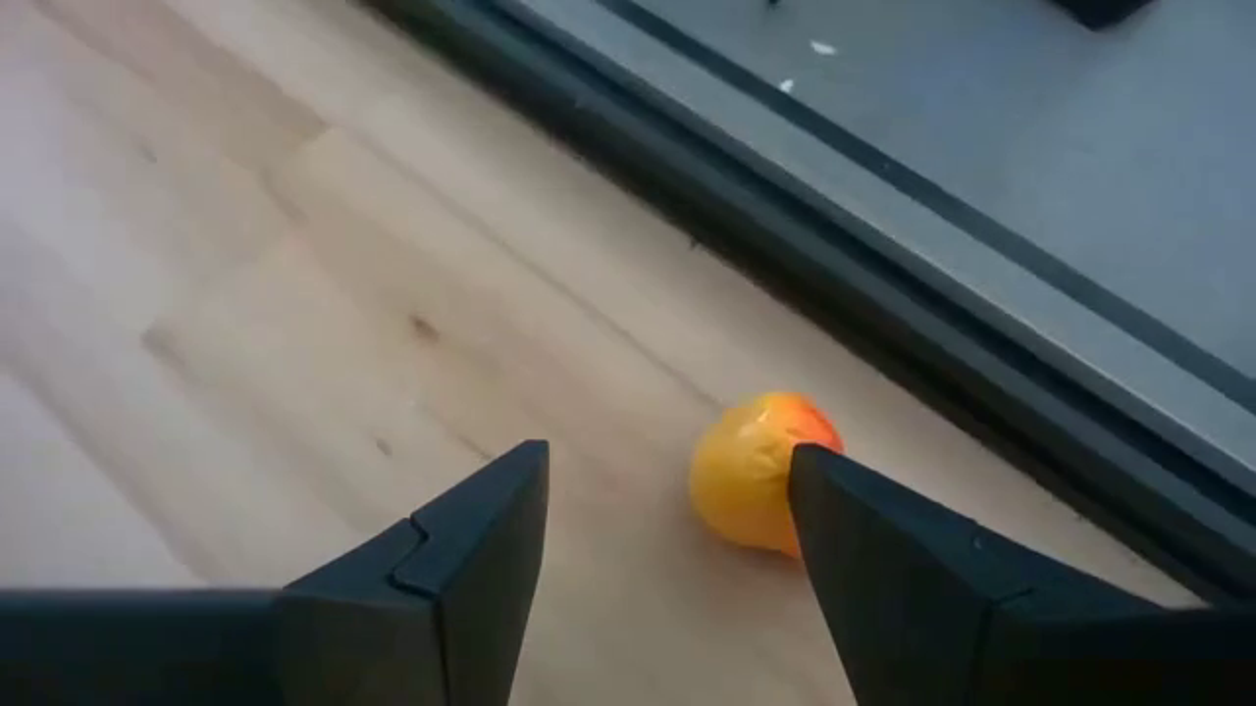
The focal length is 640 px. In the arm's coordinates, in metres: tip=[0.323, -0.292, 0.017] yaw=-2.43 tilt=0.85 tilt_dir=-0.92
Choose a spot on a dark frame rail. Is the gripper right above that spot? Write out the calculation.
Dark frame rail: at (923, 312)
Where the gripper would land: (664, 508)
Gap right in the picture ≈ 0.057 m
Gap up in the picture ≈ 0.040 m
Picture right, in the arm's axes = (cos(yaw), sin(yaw)) = (cos(-2.43), sin(-2.43)) = (-0.757, -0.653)
Picture up, in the arm's axes = (-sin(yaw), cos(yaw)) = (0.653, -0.757)
Move = gap right × picture right + gap up × picture up = 0.057 × (-0.757, -0.653) + 0.040 × (0.653, -0.757) = (-0.017, -0.068) m
Goal = tip + move = (0.323, -0.292) + (-0.017, -0.068) = (0.306, -0.360) m
Distance to move = √((-0.017)² + (-0.068)²) = 0.070 m
Lined up (within 0.02 m)? 0.070 ≥ 0.02, so no
